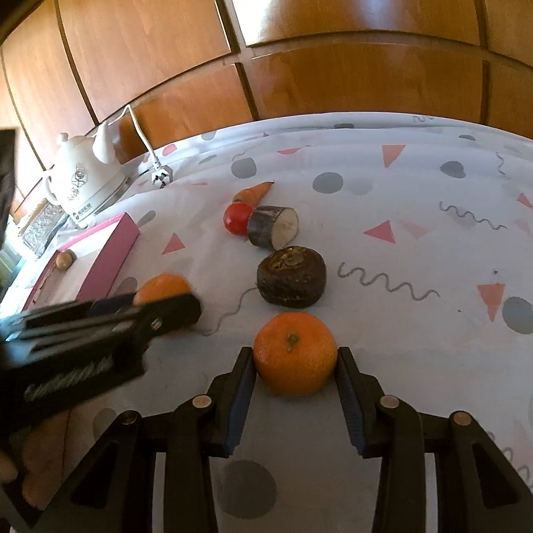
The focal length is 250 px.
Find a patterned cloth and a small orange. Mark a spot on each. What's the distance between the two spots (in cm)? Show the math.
Patterned cloth: at (474, 249), depth ≈ 15.3 cm
Small orange: at (294, 348), depth ≈ 10.1 cm
Difference in the image plane ≈ 14.6 cm
Depth difference = 15.3 - 10.1 = 5.2 cm
Straight-line distance = sqrt(difference in the image plane^2 + depth difference^2) = sqrt(14.6^2 + 5.2^2) = 15.5 cm
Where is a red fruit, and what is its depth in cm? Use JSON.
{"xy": [237, 213], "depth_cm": 19.5}
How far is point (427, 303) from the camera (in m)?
0.137
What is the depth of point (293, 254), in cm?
15.2
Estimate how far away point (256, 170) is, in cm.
25.8
